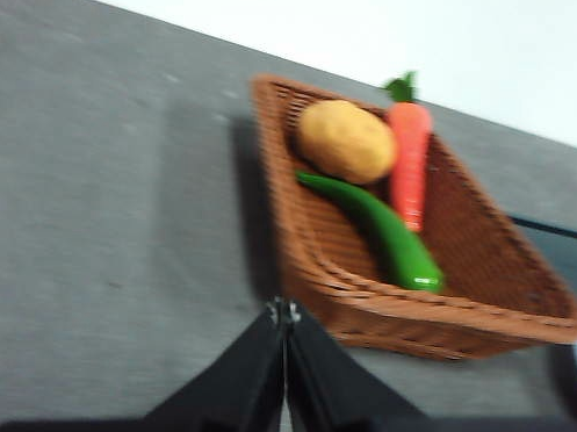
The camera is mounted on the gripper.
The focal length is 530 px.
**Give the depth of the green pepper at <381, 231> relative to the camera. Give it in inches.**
roughly 14.9 inches

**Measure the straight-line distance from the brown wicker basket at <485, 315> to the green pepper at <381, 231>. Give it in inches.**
roughly 4.5 inches

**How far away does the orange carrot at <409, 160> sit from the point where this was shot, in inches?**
roughly 18.1 inches

